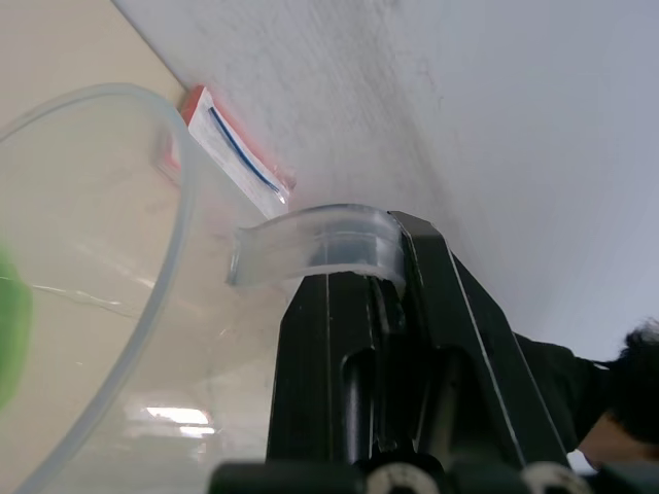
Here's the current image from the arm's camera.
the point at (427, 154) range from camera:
677 millimeters
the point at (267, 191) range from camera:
623 millimeters
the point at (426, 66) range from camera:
573 millimeters
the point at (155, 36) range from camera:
525 millimeters
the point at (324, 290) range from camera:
66 millimeters
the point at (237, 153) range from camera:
560 millimeters
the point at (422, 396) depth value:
64 millimeters
